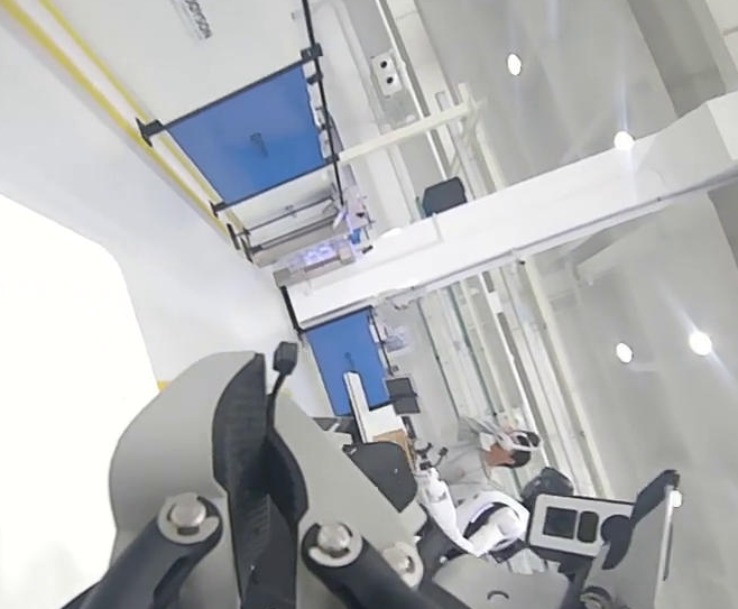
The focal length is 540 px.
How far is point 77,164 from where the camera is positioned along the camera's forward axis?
2209mm

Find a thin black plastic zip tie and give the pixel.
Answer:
(278, 370)

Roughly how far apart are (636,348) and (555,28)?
9.145 feet

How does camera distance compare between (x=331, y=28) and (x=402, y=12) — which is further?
(x=402, y=12)

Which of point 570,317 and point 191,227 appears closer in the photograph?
point 191,227

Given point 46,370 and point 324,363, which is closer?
point 46,370

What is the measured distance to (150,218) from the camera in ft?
9.531

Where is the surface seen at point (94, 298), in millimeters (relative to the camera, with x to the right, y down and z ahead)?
(-276, -10, 514)

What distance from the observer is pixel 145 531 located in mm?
78

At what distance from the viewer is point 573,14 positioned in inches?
190.42

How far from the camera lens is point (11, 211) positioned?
0.419m

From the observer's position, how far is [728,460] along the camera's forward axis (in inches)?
177.76

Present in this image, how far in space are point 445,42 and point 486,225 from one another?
2.218m

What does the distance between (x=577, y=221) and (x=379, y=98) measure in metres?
2.218

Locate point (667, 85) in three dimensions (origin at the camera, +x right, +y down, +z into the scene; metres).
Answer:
(2.065, -1.512, 4.370)

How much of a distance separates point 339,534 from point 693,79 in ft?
15.902

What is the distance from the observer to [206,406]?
0.103 m

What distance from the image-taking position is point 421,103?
5.670 m
